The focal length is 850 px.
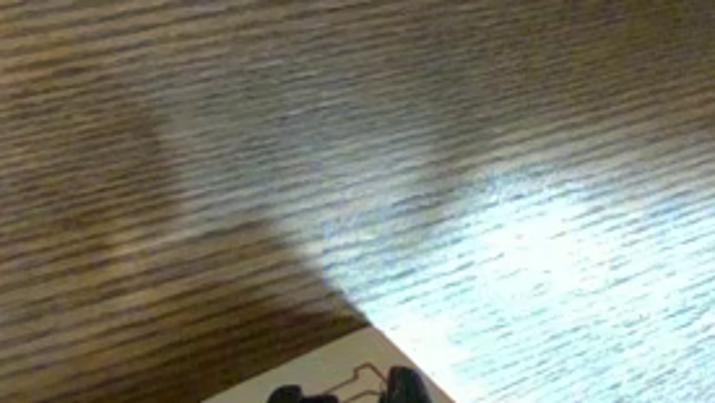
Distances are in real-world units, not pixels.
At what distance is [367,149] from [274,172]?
0.048 ft

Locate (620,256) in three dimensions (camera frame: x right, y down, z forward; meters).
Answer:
(0.047, 0.010, 0.155)

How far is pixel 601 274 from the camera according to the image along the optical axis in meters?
0.155

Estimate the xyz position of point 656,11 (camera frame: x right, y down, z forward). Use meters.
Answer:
(0.050, -0.032, 0.140)

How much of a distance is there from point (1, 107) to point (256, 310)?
4.6 centimetres

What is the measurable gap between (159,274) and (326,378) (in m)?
0.029

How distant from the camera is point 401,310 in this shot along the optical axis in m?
0.136

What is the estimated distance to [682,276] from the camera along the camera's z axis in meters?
0.165

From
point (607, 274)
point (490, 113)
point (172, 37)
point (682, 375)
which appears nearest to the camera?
point (172, 37)

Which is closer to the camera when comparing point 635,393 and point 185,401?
point 185,401

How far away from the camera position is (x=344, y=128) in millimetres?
120

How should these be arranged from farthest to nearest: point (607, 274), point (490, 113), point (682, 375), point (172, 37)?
1. point (682, 375)
2. point (607, 274)
3. point (490, 113)
4. point (172, 37)

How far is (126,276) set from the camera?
0.369 ft

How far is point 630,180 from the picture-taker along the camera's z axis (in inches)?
5.91

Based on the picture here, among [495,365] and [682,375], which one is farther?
[682,375]

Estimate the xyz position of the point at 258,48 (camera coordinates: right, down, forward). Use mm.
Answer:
(-13, -20, 110)

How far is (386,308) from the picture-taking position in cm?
13.4

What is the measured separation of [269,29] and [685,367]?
4.53 inches

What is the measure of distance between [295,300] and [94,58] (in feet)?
0.153

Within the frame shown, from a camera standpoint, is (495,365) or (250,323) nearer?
(250,323)

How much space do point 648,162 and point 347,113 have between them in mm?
62

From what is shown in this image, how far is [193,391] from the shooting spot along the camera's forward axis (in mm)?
123

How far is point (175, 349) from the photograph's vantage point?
0.119m
